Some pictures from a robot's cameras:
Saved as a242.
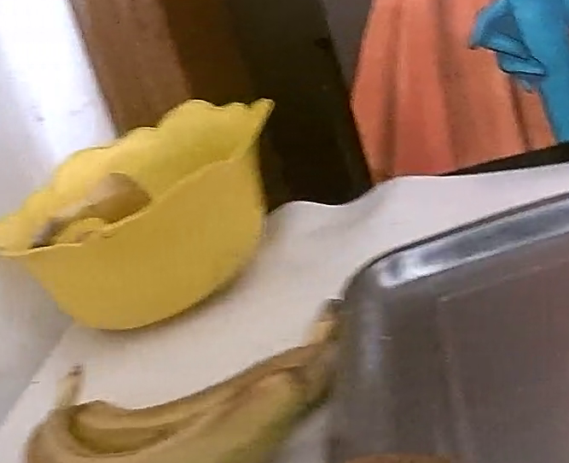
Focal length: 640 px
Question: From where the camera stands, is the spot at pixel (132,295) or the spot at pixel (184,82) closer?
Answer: spot at pixel (132,295)

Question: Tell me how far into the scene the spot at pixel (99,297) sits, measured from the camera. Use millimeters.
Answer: 401

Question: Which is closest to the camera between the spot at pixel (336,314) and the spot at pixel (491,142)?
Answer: spot at pixel (336,314)

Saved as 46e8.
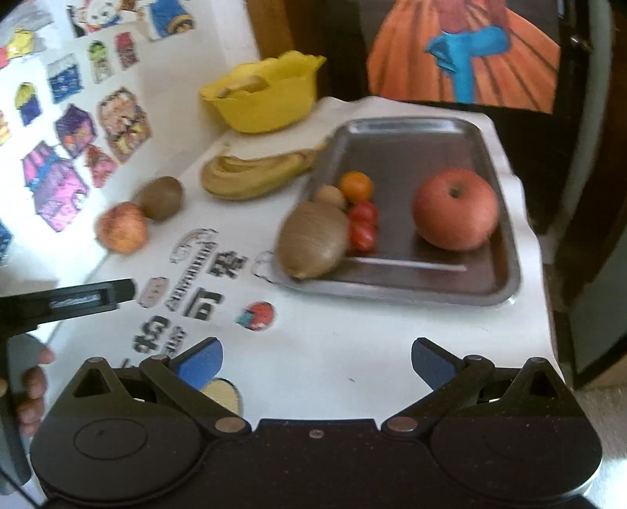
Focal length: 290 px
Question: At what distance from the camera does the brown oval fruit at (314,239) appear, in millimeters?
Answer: 218

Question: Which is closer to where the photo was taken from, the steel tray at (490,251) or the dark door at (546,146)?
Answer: steel tray

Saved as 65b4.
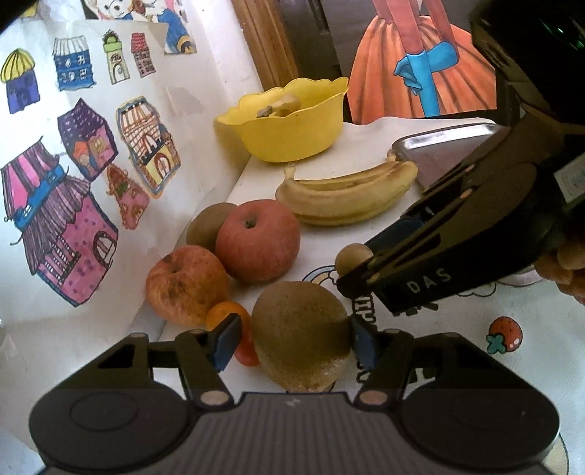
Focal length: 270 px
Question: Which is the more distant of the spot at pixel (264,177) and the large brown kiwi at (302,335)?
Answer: spot at pixel (264,177)

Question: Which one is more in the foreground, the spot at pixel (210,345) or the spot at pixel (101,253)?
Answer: spot at pixel (210,345)

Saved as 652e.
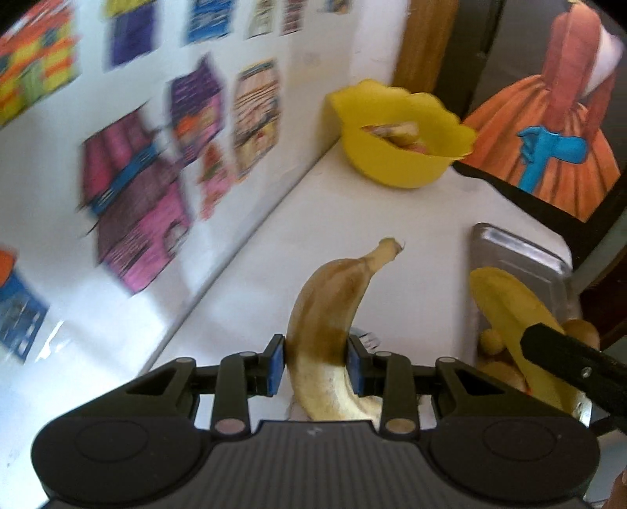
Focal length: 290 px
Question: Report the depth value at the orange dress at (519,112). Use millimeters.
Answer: 527

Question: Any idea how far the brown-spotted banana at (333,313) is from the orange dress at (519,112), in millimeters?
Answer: 782

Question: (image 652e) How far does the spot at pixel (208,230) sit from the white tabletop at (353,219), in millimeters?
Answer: 193

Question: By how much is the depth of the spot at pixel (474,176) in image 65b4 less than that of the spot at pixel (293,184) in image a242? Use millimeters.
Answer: 690

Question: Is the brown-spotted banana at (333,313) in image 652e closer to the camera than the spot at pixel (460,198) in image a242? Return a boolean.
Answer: true

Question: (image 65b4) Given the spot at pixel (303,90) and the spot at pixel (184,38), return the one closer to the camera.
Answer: spot at pixel (184,38)

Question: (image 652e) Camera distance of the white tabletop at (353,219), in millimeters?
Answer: 359

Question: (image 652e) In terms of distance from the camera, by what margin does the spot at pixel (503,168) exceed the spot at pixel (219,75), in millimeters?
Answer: 514

